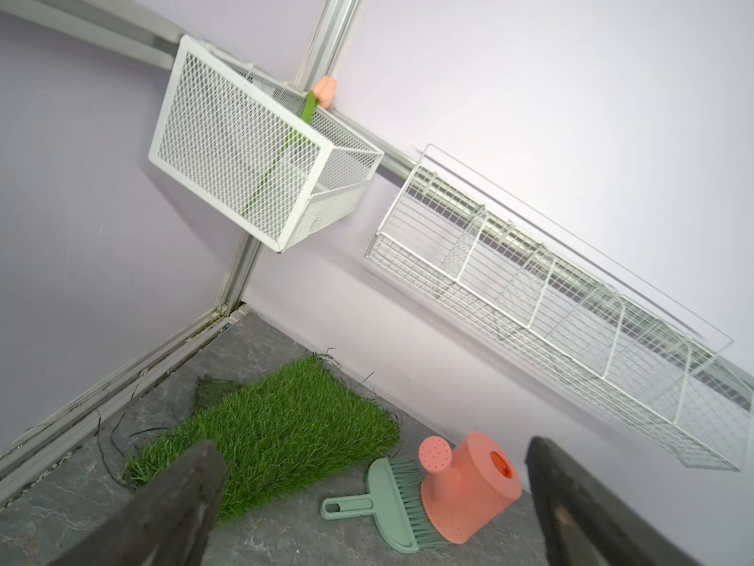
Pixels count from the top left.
Ignoring left-right and up-down, how far ahead of the fingers along the gripper's axis is the green brush at (388, 510)? A rough figure will do. Don't use digits.
Answer: twenty centimetres
Up or down in the image to point at the watering can at (469, 490)?
Answer: down
In the image from the wrist camera, what shift lines the gripper up on the green brush at (388, 510)? A rough figure will do. Don't use digits.
Answer: three centimetres to the right, thirty-nine centimetres down
For the watering can at (469, 490), what's the left/right correction for the gripper? A rough figure will do. Don't use digits.
Answer: fourteen centimetres to the right
How deep is the watering can at (469, 490) relative to the fingertips, in the gripper's pointing direction? A rough figure will do. Don't use digits.
Answer: twenty-one centimetres
